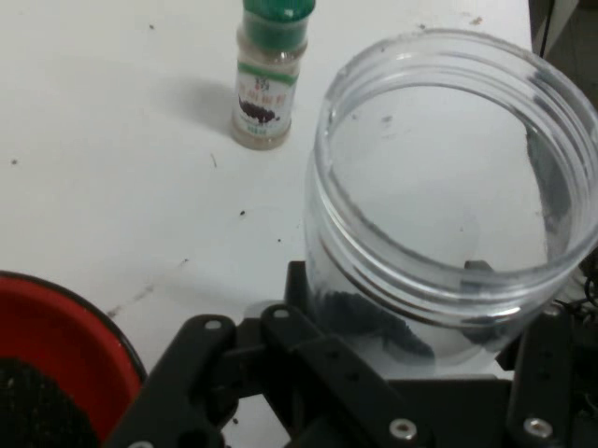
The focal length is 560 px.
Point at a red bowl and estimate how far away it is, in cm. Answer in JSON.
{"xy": [52, 329], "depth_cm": 24.2}
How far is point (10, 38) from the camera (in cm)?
37.8
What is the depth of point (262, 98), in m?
0.32
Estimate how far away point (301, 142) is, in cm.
36.6
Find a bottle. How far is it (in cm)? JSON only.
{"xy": [271, 36], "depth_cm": 28.3}
